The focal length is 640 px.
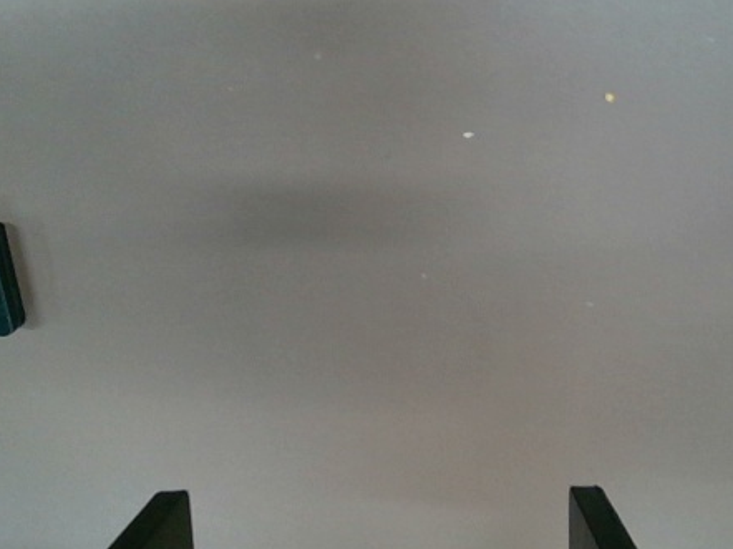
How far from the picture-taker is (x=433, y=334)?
44.0 centimetres

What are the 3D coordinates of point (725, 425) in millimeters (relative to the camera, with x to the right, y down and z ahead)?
(251, 106, 428)

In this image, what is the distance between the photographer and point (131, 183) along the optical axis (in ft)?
1.418

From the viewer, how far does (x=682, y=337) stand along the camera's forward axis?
406 mm

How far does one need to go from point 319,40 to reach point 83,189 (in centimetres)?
19.2

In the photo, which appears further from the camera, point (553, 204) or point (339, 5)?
point (553, 204)

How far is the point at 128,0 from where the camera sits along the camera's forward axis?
0.381 meters

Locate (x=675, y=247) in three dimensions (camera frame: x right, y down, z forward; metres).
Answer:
(0.192, -0.016, 0.381)

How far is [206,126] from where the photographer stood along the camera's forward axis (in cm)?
40.6

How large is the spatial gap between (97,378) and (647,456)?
0.417 metres

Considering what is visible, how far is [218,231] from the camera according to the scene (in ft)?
1.429

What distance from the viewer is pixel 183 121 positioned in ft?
1.336

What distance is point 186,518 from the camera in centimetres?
15.3

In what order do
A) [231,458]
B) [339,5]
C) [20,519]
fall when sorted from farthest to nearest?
[20,519] > [231,458] > [339,5]

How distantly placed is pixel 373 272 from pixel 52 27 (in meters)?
0.244

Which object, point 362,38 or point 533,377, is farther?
point 533,377

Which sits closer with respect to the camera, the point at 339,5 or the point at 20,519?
the point at 339,5

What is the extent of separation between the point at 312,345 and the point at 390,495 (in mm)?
144

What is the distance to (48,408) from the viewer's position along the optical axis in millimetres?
533

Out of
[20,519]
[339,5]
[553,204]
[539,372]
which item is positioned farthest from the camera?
[20,519]

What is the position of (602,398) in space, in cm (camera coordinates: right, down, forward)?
(16.5, 8.7, 43.6)

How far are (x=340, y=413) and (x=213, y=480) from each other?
5.27 inches

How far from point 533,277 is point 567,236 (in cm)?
3.5
